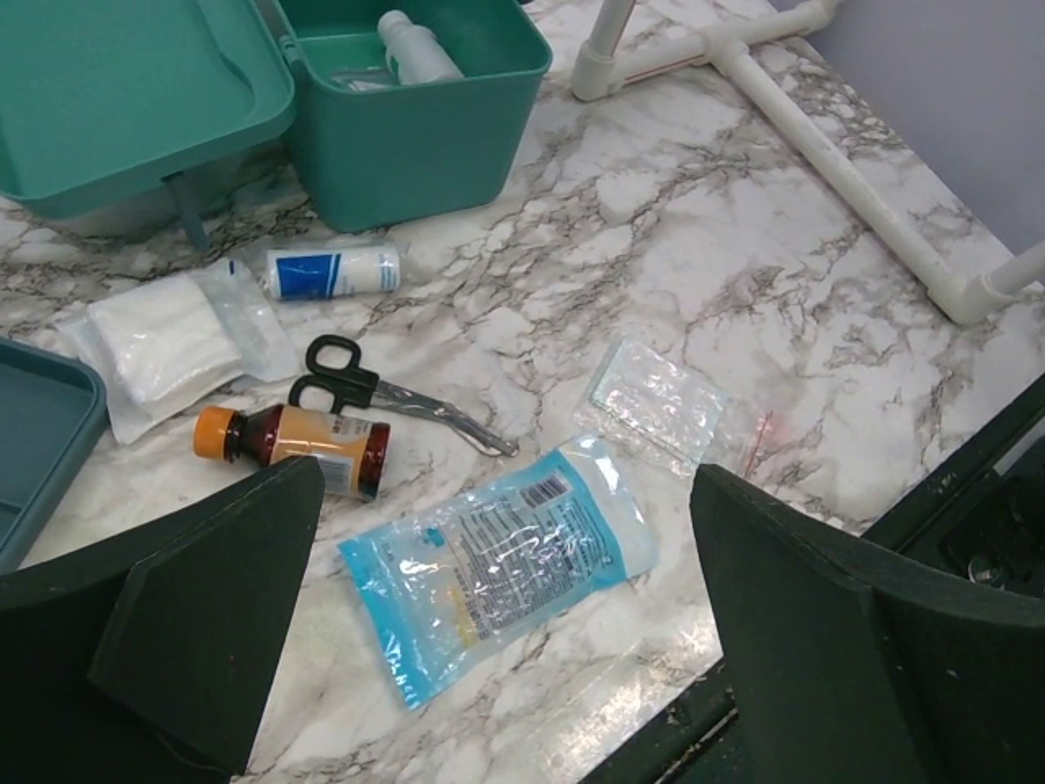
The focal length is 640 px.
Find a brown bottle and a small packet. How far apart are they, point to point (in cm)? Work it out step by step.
Brown bottle: pixel (350, 448), depth ≈ 34.2 cm
Small packet: pixel (459, 579), depth ≈ 35.5 cm
Difference in the image plane ≈ 9.3 cm
Depth difference = 35.5 - 34.2 = 1.3 cm
Straight-line distance = sqrt(difference in the image plane^2 + depth difference^2) = sqrt(9.3^2 + 1.3^2) = 9.4 cm
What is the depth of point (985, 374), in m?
0.576
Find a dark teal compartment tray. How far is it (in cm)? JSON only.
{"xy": [53, 396], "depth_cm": 35.3}
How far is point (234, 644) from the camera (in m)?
0.107
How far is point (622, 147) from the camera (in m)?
0.579
